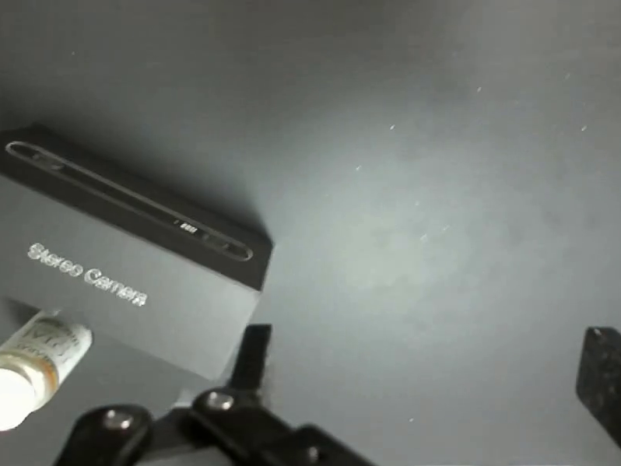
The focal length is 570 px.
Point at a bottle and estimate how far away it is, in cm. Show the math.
Pixel: (29, 369)
Endpoints: (0, 345), (52, 397)
Size in the image = √((52 - 0)² + (397 - 345)²) = 74 px
Physical size ≈ 5.2 cm
Depth = focal length × physical size / size in the image = 570 × 5.2 / 74 = 40.1 cm
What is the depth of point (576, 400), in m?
0.512
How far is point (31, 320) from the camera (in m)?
0.454
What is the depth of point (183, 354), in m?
0.377
